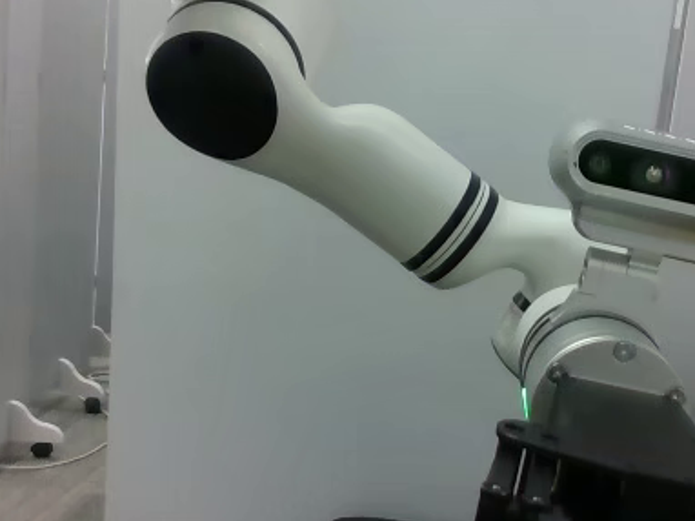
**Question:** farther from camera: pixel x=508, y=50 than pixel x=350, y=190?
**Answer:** Yes

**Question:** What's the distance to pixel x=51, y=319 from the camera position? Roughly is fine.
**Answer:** 231 cm

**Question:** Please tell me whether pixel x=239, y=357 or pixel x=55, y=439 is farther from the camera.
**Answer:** Pixel x=55, y=439

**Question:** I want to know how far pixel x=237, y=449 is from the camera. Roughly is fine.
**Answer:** 82 cm

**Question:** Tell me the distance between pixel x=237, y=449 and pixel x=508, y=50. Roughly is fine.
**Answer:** 35 cm

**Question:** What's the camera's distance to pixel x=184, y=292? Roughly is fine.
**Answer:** 81 cm

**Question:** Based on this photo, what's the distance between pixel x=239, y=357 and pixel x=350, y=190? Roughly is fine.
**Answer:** 37 cm

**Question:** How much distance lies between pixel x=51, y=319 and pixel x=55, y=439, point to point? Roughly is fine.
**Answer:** 27 cm

